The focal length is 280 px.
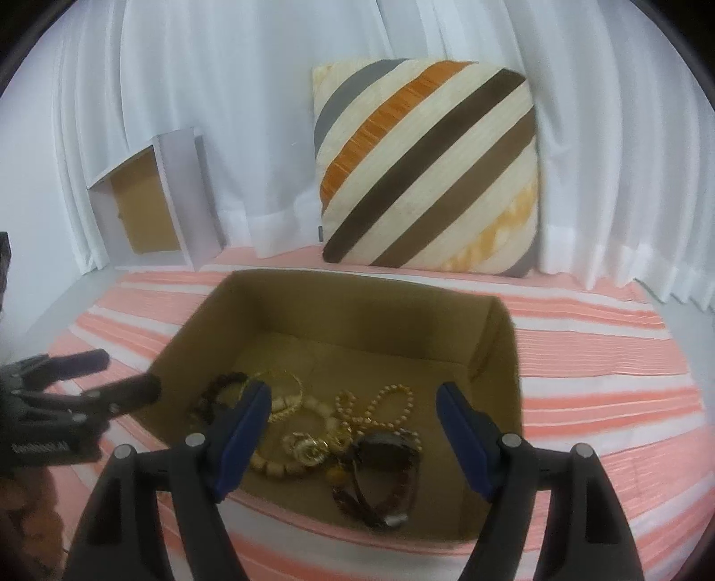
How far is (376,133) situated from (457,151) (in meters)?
0.122

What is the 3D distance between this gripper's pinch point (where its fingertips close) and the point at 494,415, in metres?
0.121

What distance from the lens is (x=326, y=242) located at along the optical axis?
0.477m

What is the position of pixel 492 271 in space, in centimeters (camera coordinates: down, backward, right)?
(-5.8, -40.4, 22.6)

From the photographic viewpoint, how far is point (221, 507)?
16.7cm

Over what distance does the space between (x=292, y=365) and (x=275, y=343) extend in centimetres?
4.4

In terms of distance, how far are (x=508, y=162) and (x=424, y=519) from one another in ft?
1.477

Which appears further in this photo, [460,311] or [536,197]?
[536,197]

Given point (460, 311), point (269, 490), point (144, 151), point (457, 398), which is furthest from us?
point (144, 151)

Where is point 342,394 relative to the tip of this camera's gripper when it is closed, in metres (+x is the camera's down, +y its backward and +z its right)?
(0.047, -0.126, -0.011)

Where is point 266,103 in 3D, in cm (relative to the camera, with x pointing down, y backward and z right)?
(-35.8, -36.7, -15.1)

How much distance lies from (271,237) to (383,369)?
356 mm

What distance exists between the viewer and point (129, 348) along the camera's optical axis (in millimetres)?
337

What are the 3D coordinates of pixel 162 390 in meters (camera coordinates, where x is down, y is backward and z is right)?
(0.078, -0.203, -0.177)

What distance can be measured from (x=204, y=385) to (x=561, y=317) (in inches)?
18.65

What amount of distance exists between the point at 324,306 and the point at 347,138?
278 millimetres

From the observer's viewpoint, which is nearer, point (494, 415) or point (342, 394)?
point (494, 415)

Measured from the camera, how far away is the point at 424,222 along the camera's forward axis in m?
0.389

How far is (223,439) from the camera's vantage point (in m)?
0.071

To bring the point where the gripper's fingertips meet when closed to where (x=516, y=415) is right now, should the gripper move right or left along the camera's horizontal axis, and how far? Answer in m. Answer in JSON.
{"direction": "right", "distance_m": 0.098}

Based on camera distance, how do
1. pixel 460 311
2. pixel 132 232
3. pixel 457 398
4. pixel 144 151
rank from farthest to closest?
pixel 132 232
pixel 144 151
pixel 460 311
pixel 457 398

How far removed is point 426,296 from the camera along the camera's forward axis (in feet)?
0.780

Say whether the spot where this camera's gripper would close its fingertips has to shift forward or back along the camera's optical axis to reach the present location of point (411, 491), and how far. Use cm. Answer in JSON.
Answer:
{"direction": "forward", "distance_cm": 4.5}

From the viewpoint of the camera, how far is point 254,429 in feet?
0.292

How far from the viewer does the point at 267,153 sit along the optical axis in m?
0.420

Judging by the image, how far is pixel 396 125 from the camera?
341 mm

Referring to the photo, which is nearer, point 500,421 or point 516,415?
point 516,415
